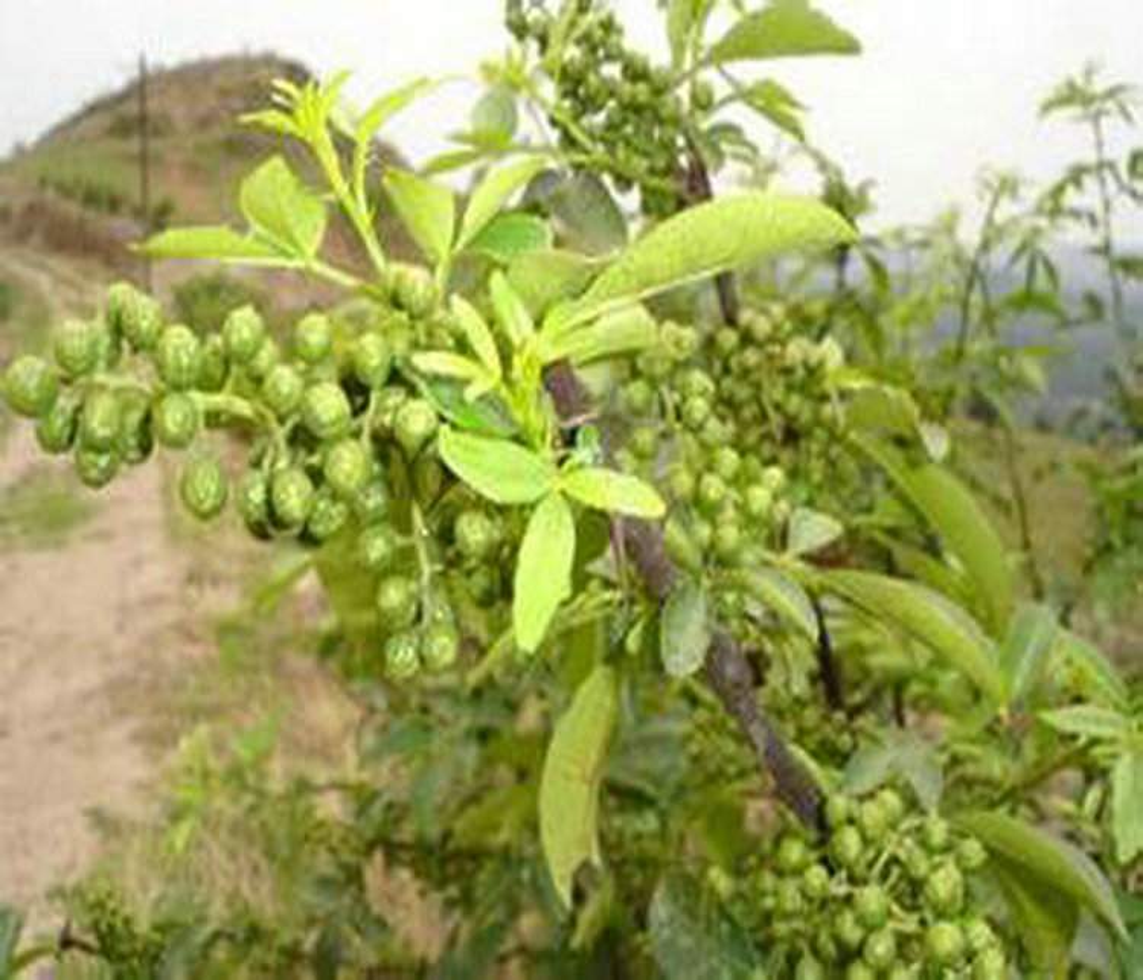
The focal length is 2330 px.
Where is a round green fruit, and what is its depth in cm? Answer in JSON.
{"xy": [60, 422], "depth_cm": 17.3}
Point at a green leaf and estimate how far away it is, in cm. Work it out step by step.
Pixel: (717, 243)
Opposite edges: (582, 297), (835, 212)
Size in the image = √((835 - 582)² + (297 - 212)²) = 267 px
Real size ≈ 2.0 cm
Depth = focal length × real size / size in the image = 2330 × 2.0 / 267 = 17.5 cm
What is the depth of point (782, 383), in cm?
26.9
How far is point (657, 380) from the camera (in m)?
0.223
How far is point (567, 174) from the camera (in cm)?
25.4
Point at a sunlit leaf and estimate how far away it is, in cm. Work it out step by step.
Pixel: (576, 779)
Opposite edges: (561, 901), (598, 666)
Size in the image = √((598 - 561)² + (901 - 666)²) = 238 px
Real size ≈ 2.3 cm
Depth = focal length × real size / size in the image = 2330 × 2.3 / 238 = 22.5 cm
